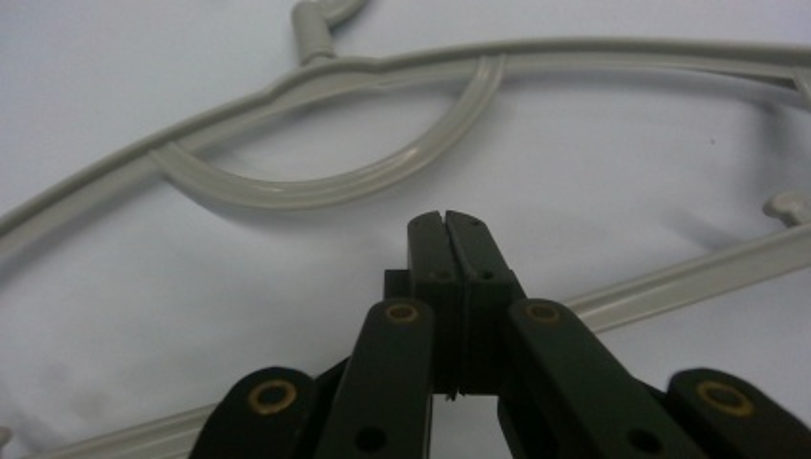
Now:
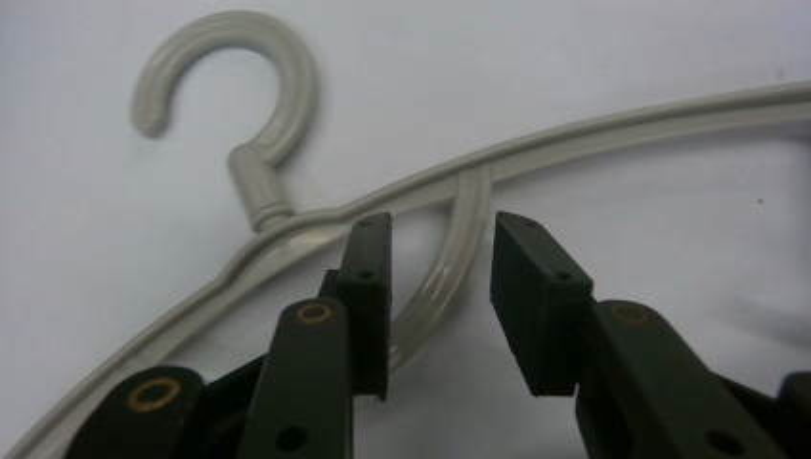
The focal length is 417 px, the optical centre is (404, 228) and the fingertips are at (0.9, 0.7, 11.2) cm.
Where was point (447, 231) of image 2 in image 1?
[449, 112]
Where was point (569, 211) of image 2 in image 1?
[556, 116]
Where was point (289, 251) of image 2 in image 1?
[326, 87]
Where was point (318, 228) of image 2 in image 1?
[356, 74]
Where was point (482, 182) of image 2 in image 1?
[496, 71]
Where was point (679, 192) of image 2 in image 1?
[650, 121]
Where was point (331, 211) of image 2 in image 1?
[371, 60]
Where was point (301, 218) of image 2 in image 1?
[343, 61]
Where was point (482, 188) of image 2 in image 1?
[495, 77]
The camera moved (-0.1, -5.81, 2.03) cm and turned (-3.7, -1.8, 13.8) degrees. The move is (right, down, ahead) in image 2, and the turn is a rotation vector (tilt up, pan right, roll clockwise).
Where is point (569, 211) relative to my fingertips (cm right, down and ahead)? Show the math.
Same point in image 1: (556, 116)
Lens distortion: small
Corrected for the turn = (556, 116) rotated by (3.7, 1.8, -13.8) degrees = (539, 49)
Parallax in y = 49 - 211 = -162 px
Pixels from centre = 49 - 228 = -179 px
Depth = (focal length * move down - pixels from centre * move ahead) / parallax = (417 * (-5.81) - (-179) * 2.03) / (-162) = (-2422.77 - (-363.37)) / (-162) = -2059.4 / (-162) = 12.7 cm
Right of the camera = (x - centre x) * depth / focal length = (569 - 404) * 12.7 / 417 = 5.0 cm
Down from the camera = (y - centre y) * depth / focal length = (211 - 228) * 12.7 / 417 = -0.5 cm
From the fingertips = (right, down, depth) - fingertips = (5.0, -0.5, 12.7) - (0.9, 0.7, 11.2) = (4.1, -1.2, 1.5) cm
Is that point where the fingertips would close? no
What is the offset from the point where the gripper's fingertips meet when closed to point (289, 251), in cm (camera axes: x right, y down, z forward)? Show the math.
Same point in image 1: (326, 87)
Lens distortion: small
Corrected for the turn = (326, 87) rotated by (3.7, 1.8, -13.8) degrees = (303, 79)
Parallax in y = 79 - 251 = -172 px
Pixels from centre = 79 - 228 = -149 px
Depth = (focal length * move down - pixels from centre * move ahead) / parallax = (417 * (-5.81) - (-149) * 2.03) / (-172) = (-2422.77 - (-302.47)) / (-172) = -2120.3 / (-172) = 12.3 cm
Right of the camera = (x - centre x) * depth / focal length = (289 - 404) * 12.3 / 417 = -3.4 cm
Down from the camera = (y - centre y) * depth / focal length = (251 - 228) * 12.3 / 417 = 0.7 cm
From the fingertips = (right, down, depth) - fingertips = (-3.4, 0.7, 12.3) - (0.9, 0.7, 11.2) = (-4.3, 0.0, 1.1) cm
Is that point where the fingertips would close? maybe
